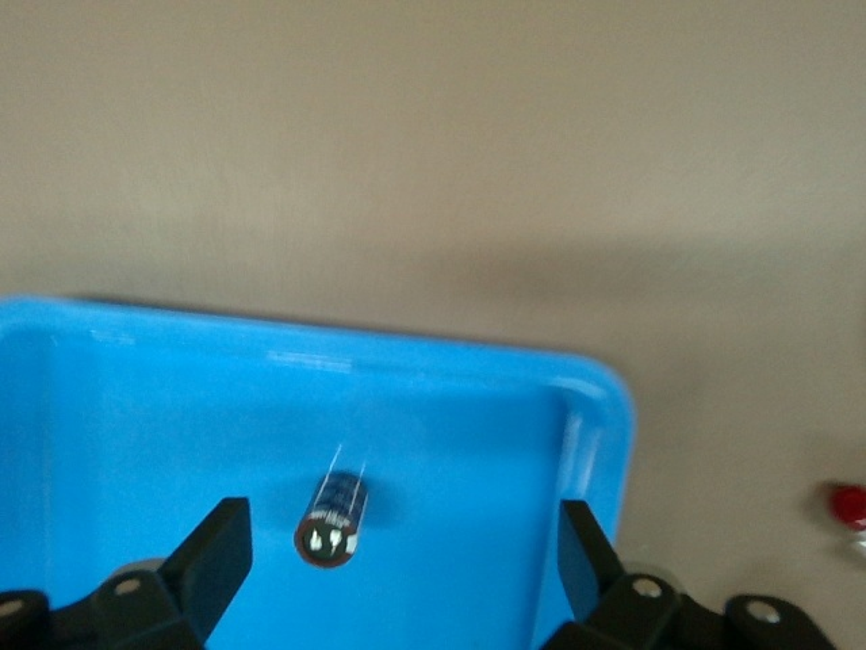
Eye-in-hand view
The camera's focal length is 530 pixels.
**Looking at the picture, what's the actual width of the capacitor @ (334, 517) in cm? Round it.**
3 centimeters

